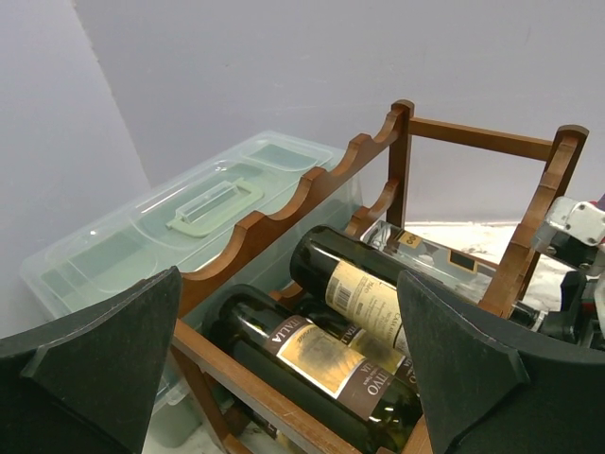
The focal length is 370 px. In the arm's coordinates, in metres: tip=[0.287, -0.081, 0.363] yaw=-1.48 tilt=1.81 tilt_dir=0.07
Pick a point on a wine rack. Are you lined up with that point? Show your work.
Wine rack: at (204, 364)
Going straight down, the gripper lands at: (307, 413)
Gap right in the image ≈ -0.071 m
Gap up in the image ≈ 0.041 m
Image right, in the arm's axes = (cos(yaw), sin(yaw)) = (cos(-1.48), sin(-1.48)) = (0.091, -0.996)
Image up, in the arm's axes = (-sin(yaw), cos(yaw)) = (0.996, 0.091)
Move = gap right × image right + gap up × image up = -0.071 × (0.091, -0.996) + 0.041 × (0.996, 0.091) = (0.034, 0.074) m
Target = tip + move = (0.287, -0.081) + (0.034, 0.074) = (0.321, -0.007) m
Length of the move = √(0.034² + 0.074²) = 0.081 m
Lined up (within 0.02 m)? 0.081 ≥ 0.02, so no
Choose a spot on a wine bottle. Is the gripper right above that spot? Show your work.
Wine bottle: at (328, 378)
Going straight down, the gripper lands at: (307, 413)
Gap right in the image ≈ 0.013 m
Gap up in the image ≈ 0.054 m
Image right, in the arm's axes = (cos(yaw), sin(yaw)) = (cos(-1.48), sin(-1.48)) = (0.091, -0.996)
Image up, in the arm's axes = (-sin(yaw), cos(yaw)) = (0.996, 0.091)
Move = gap right × image right + gap up × image up = 0.013 × (0.091, -0.996) + 0.054 × (0.996, 0.091) = (0.055, -0.008) m
Target = tip + move = (0.287, -0.081) + (0.055, -0.008) = (0.342, -0.089) m
Length of the move = √(0.055² + (-0.008)²) = 0.056 m
Lined up (within 0.02 m)? 0.056 ≥ 0.02, so no
